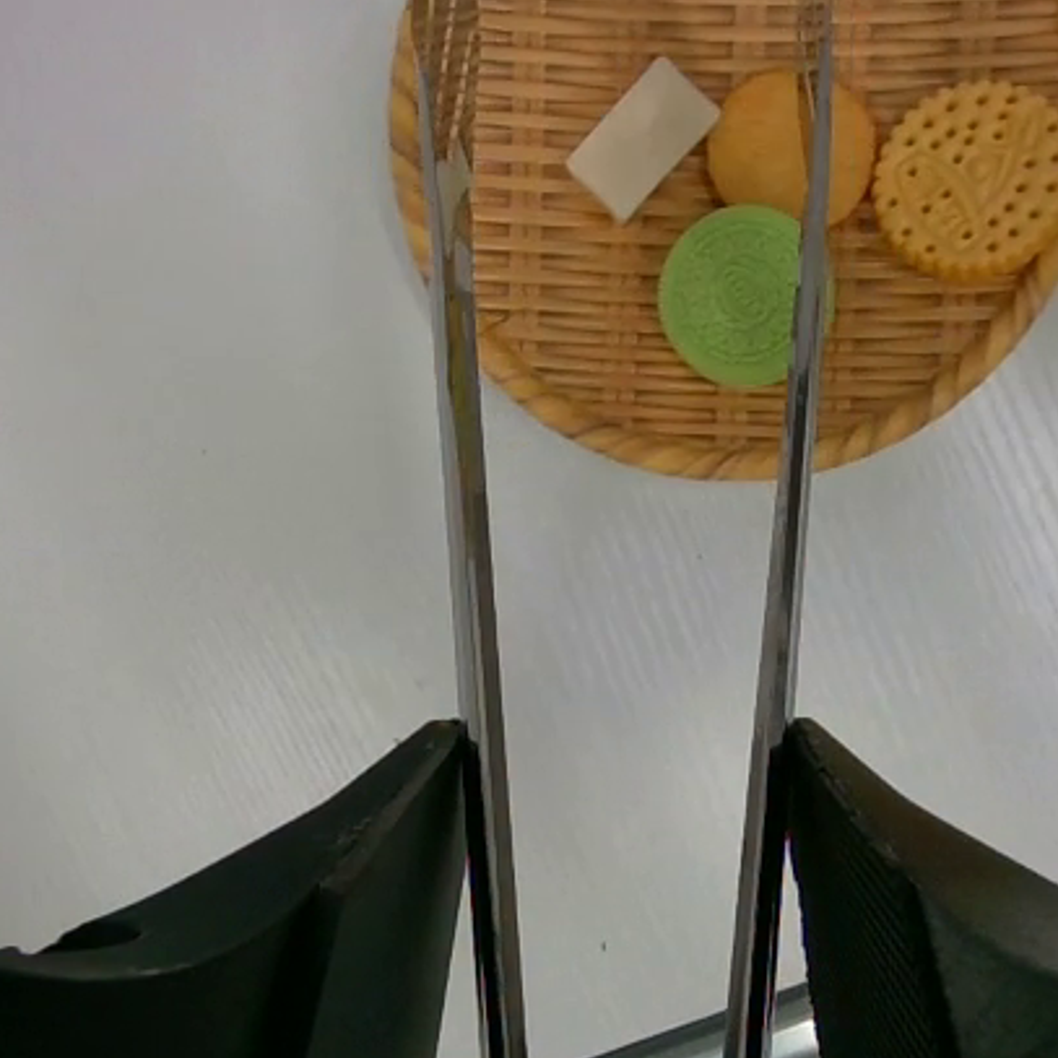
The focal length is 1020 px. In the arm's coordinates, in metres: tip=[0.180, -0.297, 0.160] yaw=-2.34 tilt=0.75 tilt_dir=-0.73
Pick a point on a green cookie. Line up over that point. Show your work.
Green cookie: at (731, 269)
Spot straight below the gripper: (647, 620)
Gap right in the picture ≈ 0.022 m
Gap up in the picture ≈ 0.092 m
Picture right, in the arm's axes = (cos(yaw), sin(yaw)) = (cos(-2.34), sin(-2.34)) = (-0.696, -0.718)
Picture up, in the arm's axes = (-sin(yaw), cos(yaw)) = (0.718, -0.696)
Move = gap right * picture right + gap up * picture up = 0.022 * (-0.696, -0.718) + 0.092 * (0.718, -0.696) = (0.051, -0.080) m
New position = tip + move = (0.180, -0.297) + (0.051, -0.080) = (0.231, -0.377) m
Distance to move = sqrt(0.051^2 + (-0.080)^2) = 0.095 m
Lined up already (within 0.02 m)? 0.095 >= 0.02, so no
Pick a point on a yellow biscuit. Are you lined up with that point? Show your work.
Yellow biscuit: at (973, 183)
Spot straight below the gripper: (647, 620)
Gap right in the picture ≈ 0.080 m
Gap up in the picture ≈ 0.111 m
Picture right, in the arm's axes = (cos(yaw), sin(yaw)) = (cos(-2.34), sin(-2.34)) = (-0.696, -0.718)
Picture up, in the arm's axes = (-sin(yaw), cos(yaw)) = (0.718, -0.696)
Move = gap right * picture right + gap up * picture up = 0.080 * (-0.696, -0.718) + 0.111 * (0.718, -0.696) = (0.024, -0.135) m
New position = tip + move = (0.180, -0.297) + (0.024, -0.135) = (0.204, -0.432) m
Distance to move = sqrt(0.024^2 + (-0.135)^2) = 0.137 m
Lined up (within 0.02 m)? 0.137 >= 0.02, so no
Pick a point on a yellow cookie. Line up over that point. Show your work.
Yellow cookie: at (760, 131)
Spot straight below the gripper: (647, 620)
Gap right in the picture ≈ 0.030 m
Gap up in the picture ≈ 0.128 m
Picture right, in the arm's axes = (cos(yaw), sin(yaw)) = (cos(-2.34), sin(-2.34)) = (-0.696, -0.718)
Picture up, in the arm's axes = (-sin(yaw), cos(yaw)) = (0.718, -0.696)
Move = gap right * picture right + gap up * picture up = 0.030 * (-0.696, -0.718) + 0.128 * (0.718, -0.696) = (0.071, -0.111) m
New position = tip + move = (0.180, -0.297) + (0.071, -0.111) = (0.251, -0.408) m
Distance to move = sqrt(0.071^2 + (-0.111)^2) = 0.132 m
Lined up already (within 0.02 m)? 0.132 >= 0.02, so no
